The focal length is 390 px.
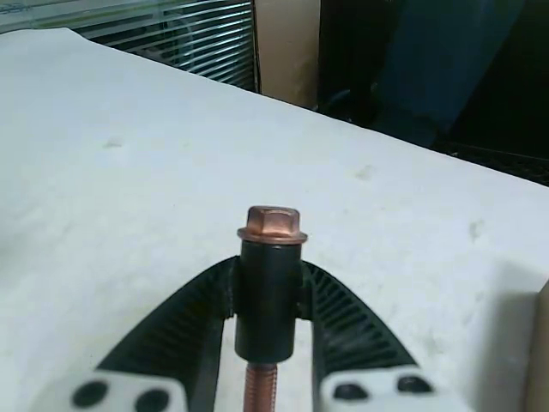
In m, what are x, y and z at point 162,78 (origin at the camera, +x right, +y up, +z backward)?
(-0.158, 0.169, -0.514)

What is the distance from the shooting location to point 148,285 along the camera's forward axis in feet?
0.834

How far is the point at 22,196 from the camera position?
12.32 inches

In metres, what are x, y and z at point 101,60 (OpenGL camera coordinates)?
(-0.254, 0.205, -0.546)

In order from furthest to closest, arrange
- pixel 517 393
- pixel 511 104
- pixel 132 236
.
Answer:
pixel 511 104 → pixel 132 236 → pixel 517 393

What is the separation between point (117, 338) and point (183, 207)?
0.121m

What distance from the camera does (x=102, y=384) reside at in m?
0.076

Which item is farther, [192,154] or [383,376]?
[192,154]

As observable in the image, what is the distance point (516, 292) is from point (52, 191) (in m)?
0.363

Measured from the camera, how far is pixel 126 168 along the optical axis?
35.3 centimetres

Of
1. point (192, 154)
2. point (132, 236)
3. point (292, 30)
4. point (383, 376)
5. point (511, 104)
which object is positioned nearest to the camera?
point (383, 376)

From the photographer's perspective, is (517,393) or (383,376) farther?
(517,393)

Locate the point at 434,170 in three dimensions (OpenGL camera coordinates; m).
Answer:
(0.153, 0.036, -0.389)

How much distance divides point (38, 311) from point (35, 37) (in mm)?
546

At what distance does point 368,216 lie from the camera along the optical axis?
0.324 meters

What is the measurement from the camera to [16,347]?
21.5 centimetres

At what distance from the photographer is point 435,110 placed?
0.448 m

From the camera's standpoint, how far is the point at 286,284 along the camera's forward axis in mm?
120

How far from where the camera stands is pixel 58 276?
0.254 meters

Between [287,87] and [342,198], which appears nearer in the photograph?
[342,198]

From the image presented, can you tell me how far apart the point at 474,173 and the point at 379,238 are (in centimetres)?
15.6

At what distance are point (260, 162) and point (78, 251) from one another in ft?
0.579

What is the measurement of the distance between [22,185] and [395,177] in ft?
1.081
